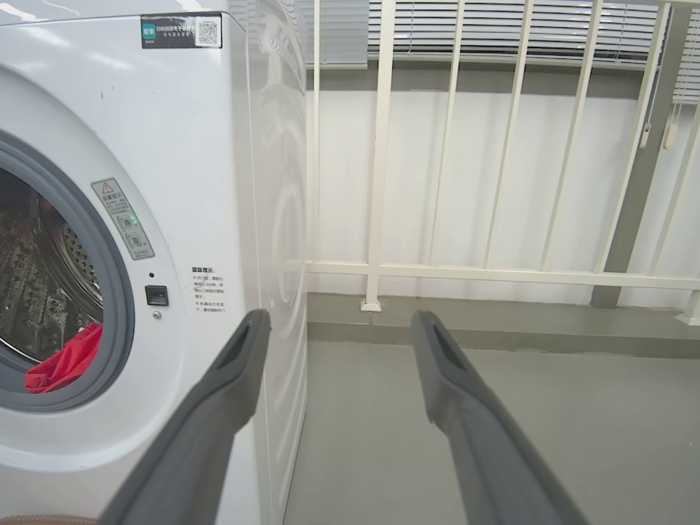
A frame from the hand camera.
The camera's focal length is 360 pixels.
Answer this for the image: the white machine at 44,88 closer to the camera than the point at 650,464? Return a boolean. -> true
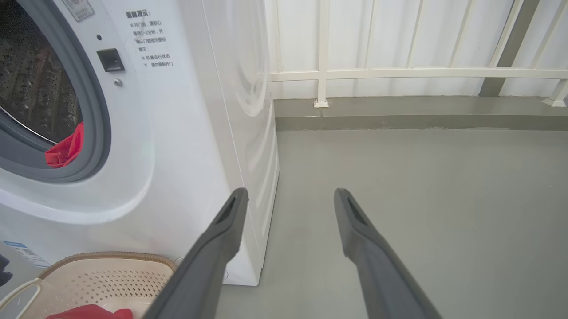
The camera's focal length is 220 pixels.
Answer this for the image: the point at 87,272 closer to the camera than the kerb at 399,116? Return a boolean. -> true
